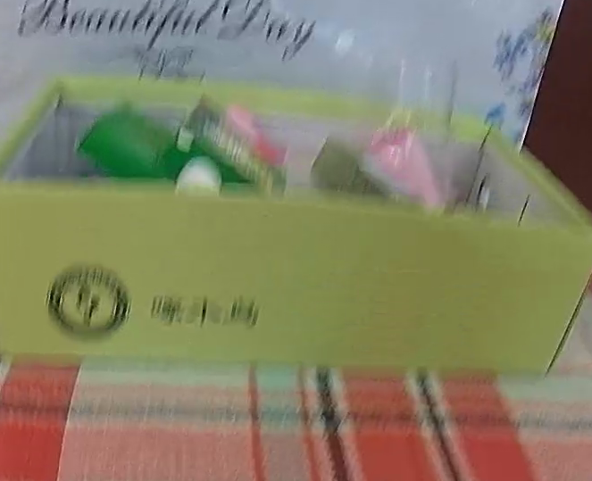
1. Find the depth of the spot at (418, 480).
25.7 centimetres
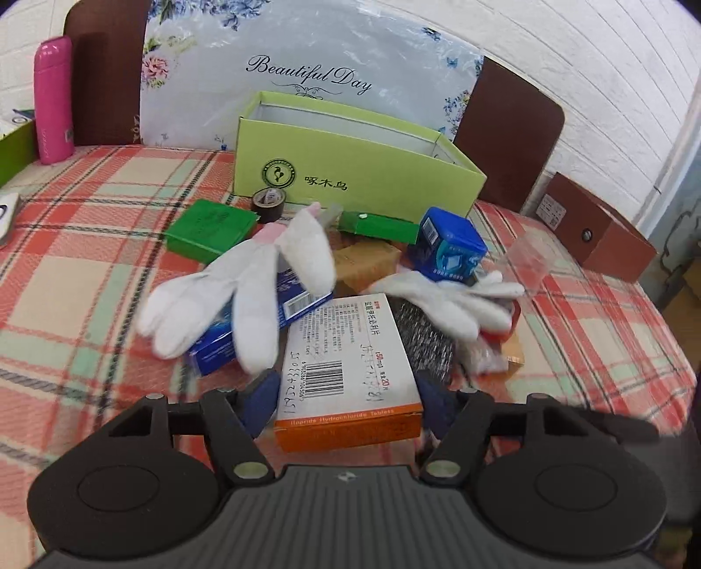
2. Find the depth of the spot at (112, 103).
32.5 centimetres
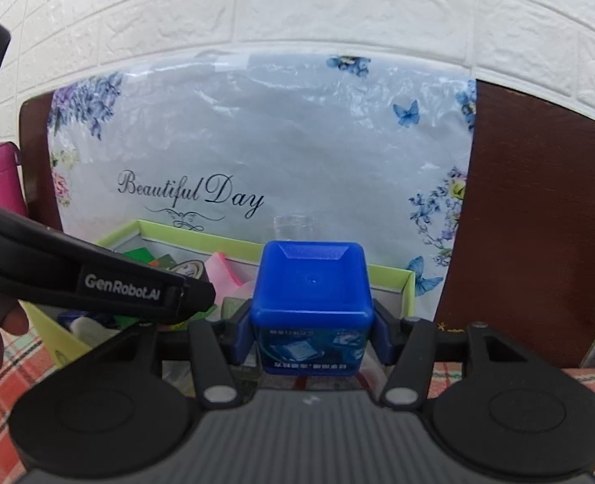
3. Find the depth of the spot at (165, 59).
24.1 centimetres
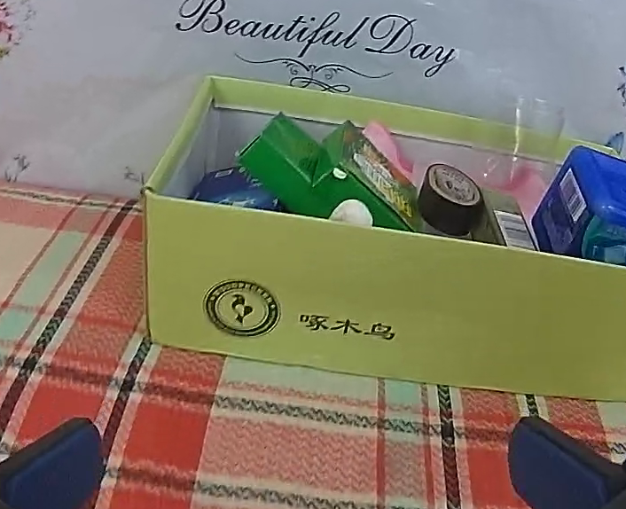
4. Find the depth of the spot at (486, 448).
30.4 centimetres
